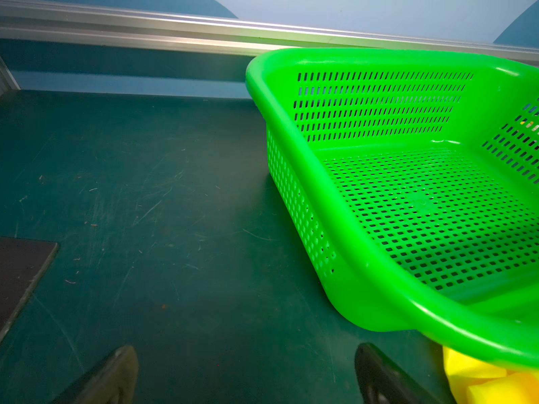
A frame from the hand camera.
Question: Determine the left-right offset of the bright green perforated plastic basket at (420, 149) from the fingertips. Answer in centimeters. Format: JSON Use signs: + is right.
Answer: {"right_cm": 24.7}

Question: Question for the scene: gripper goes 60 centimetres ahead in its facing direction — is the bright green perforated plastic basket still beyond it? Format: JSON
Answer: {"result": false}

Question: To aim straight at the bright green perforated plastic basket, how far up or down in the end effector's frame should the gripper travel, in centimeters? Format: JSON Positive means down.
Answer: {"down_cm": -1.4}

